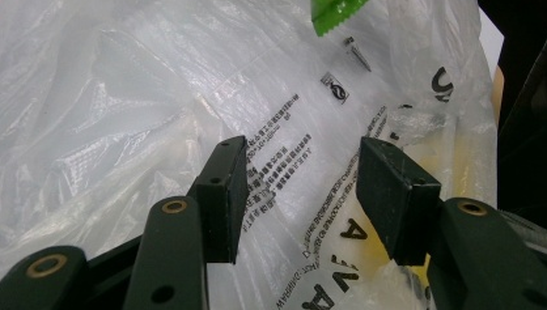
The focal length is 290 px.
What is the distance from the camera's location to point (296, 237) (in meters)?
0.136

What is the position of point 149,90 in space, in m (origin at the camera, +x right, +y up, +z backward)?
(-0.056, 0.029, -0.128)

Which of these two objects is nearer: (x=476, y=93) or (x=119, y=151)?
(x=119, y=151)

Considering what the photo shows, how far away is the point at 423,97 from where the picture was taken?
0.674ft

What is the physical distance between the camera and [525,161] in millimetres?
368

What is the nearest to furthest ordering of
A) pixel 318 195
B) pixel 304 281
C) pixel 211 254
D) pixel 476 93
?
pixel 211 254, pixel 304 281, pixel 318 195, pixel 476 93

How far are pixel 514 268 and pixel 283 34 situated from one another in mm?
166

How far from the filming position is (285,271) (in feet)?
0.407

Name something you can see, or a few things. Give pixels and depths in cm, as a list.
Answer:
- bag (128,97): 12.2 cm

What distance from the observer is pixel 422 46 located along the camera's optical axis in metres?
0.196

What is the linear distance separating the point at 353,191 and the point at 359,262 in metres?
0.039

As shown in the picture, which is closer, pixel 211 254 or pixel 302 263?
pixel 211 254

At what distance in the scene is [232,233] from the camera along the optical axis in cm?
8.0

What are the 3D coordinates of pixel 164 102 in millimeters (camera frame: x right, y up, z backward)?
(-50, 24, -129)

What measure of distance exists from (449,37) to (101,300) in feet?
0.747

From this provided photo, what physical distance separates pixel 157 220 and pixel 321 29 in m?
0.155

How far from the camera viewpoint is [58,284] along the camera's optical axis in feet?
0.164

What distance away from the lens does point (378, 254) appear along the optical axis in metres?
0.154
